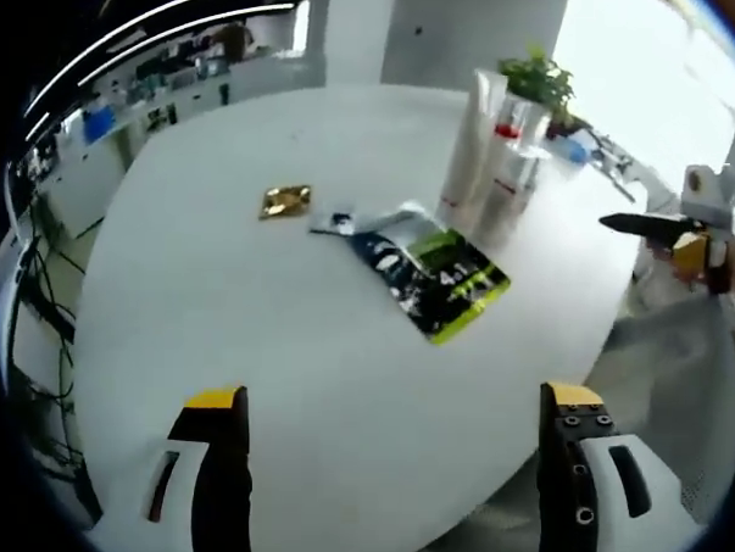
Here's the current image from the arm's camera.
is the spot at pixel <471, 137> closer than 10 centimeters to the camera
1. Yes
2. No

2

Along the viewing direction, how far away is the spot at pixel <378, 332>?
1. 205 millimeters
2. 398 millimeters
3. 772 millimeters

1

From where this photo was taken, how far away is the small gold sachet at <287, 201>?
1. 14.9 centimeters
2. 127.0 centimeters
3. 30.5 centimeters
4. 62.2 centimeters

3

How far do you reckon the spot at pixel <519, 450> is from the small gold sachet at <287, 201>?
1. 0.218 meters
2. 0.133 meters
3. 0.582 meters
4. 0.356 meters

4

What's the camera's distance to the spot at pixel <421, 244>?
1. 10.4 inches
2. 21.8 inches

1

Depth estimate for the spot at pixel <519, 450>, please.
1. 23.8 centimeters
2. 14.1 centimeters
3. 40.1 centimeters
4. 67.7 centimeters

2

